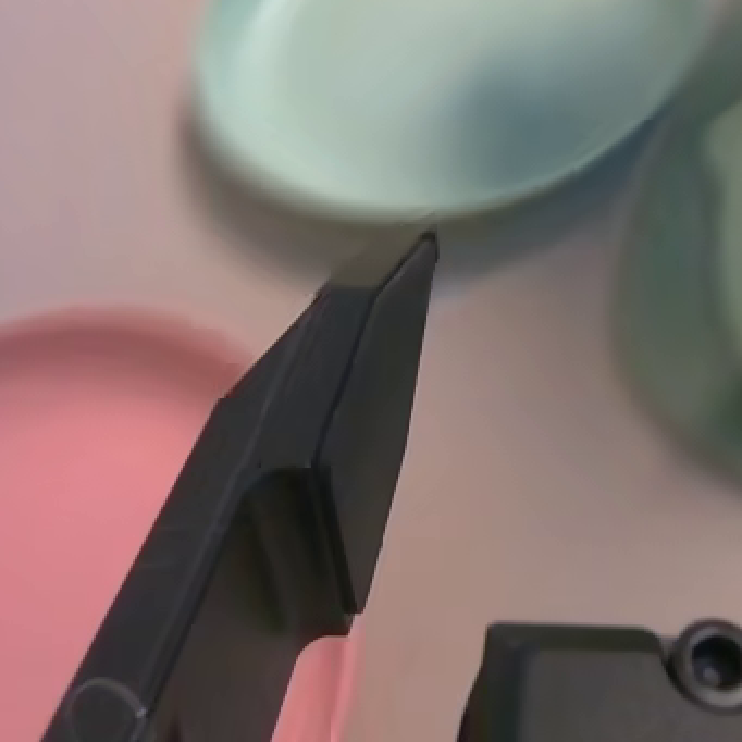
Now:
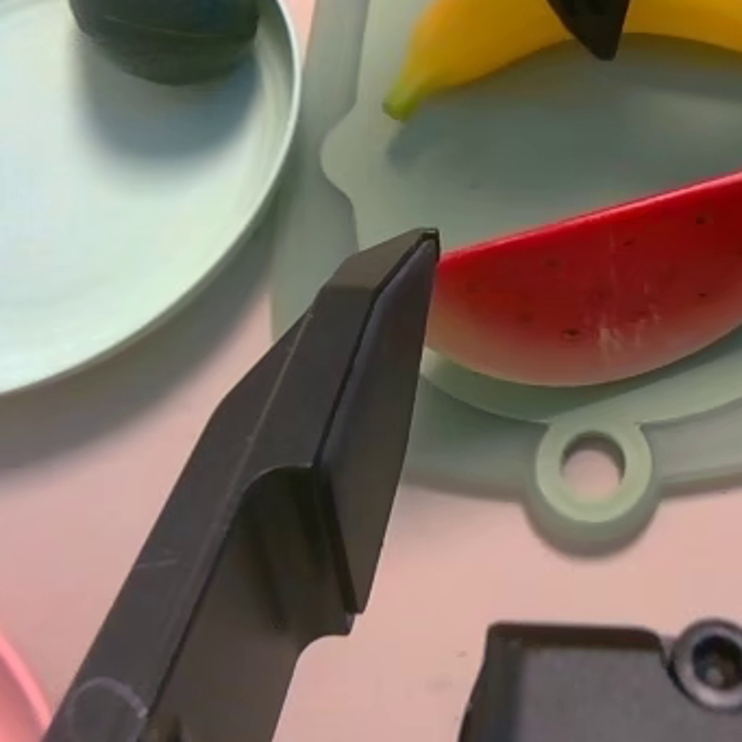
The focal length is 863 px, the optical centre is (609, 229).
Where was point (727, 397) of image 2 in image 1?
out of view
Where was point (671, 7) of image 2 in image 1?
out of view
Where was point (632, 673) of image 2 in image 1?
on the gripper
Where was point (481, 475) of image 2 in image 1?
out of view
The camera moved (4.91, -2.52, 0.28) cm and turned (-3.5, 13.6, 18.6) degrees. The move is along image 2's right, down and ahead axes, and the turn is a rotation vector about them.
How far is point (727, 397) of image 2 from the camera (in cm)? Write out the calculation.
Match in image 1: out of view, so can't triangulate
Estimated depth ≈ 25.3 cm
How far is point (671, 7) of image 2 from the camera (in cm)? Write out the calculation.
Match in image 1: out of view, so can't triangulate
Estimated depth ≈ 31.3 cm
